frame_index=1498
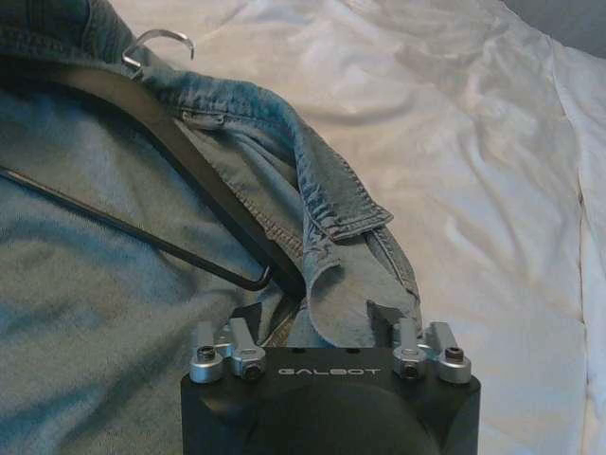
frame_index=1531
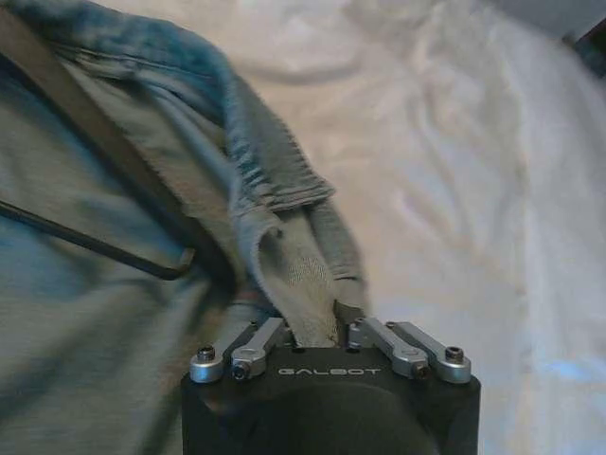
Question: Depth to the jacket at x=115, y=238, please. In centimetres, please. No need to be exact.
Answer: around 26 cm

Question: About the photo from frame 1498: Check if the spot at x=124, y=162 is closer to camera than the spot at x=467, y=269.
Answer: yep

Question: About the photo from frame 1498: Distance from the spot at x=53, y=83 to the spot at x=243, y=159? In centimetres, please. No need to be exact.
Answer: around 18 cm

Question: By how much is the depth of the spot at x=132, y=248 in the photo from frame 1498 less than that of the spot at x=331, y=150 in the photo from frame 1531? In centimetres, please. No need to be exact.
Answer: 12 cm

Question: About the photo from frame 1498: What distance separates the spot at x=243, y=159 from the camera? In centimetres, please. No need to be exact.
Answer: around 40 cm

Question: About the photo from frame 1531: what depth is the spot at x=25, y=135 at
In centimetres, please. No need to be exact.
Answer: around 26 cm

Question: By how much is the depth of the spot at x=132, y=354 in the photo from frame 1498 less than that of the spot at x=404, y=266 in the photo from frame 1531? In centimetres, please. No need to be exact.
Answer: 14 cm

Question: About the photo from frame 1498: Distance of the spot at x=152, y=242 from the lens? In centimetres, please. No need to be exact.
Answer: around 30 cm

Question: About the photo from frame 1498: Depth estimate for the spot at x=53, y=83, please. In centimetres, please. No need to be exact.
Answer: around 31 cm

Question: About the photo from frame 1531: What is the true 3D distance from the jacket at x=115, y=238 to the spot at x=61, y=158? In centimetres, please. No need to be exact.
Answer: around 7 cm

